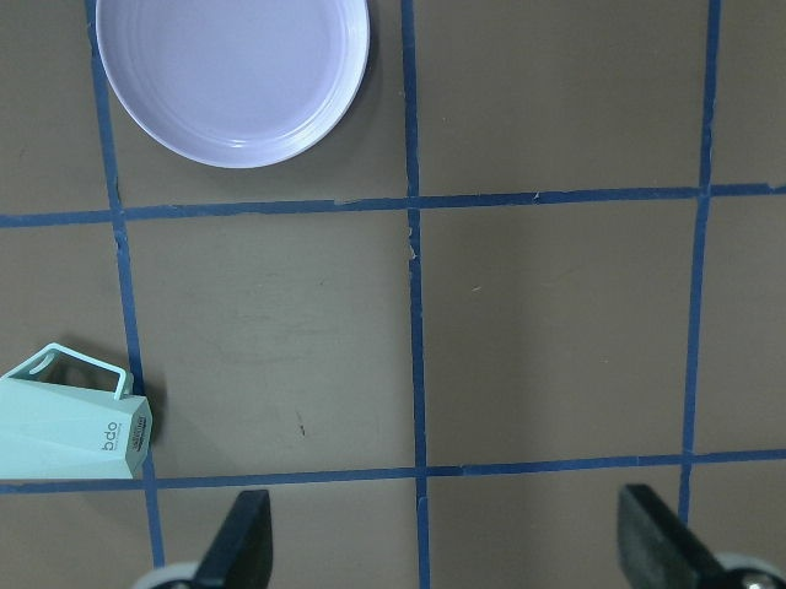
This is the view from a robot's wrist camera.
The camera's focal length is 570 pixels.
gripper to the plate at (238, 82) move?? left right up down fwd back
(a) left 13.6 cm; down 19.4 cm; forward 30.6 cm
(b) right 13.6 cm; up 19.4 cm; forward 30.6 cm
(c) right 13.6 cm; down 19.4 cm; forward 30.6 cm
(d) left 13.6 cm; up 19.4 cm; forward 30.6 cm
(d)
